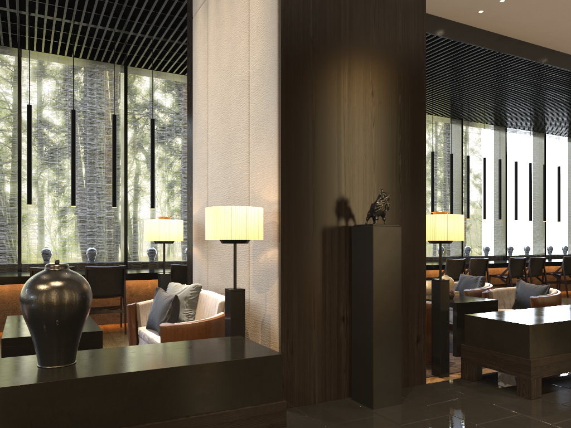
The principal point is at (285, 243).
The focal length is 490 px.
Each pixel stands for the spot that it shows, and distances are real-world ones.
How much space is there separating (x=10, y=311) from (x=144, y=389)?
478cm

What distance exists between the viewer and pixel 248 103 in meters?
3.76

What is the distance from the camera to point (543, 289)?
5279 mm

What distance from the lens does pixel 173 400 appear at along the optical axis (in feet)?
7.44

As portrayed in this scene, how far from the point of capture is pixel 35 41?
6.94 metres

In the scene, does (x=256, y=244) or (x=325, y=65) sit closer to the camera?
(x=325, y=65)

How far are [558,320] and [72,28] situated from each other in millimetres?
7117

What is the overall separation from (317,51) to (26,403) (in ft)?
8.83

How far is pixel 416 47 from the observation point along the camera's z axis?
3.77m

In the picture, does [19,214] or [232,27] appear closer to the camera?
[232,27]

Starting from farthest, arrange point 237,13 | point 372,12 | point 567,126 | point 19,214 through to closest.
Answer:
point 567,126 > point 19,214 > point 237,13 > point 372,12

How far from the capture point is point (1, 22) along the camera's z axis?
643 centimetres

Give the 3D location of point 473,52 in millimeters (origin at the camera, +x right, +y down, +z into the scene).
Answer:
(2792, -2837, 7324)

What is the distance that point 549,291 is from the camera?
530 centimetres

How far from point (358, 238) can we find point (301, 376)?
1.00 meters

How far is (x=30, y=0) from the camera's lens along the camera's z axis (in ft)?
19.3

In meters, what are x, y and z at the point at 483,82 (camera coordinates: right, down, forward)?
(3.49, -2.84, 8.69)

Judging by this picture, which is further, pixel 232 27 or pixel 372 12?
pixel 232 27

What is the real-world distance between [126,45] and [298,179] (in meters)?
5.72

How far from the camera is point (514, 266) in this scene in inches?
366

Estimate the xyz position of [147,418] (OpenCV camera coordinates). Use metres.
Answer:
(-0.62, 0.79, 2.21)

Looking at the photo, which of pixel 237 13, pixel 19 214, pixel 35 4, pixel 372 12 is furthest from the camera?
pixel 19 214

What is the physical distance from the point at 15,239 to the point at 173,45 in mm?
3649
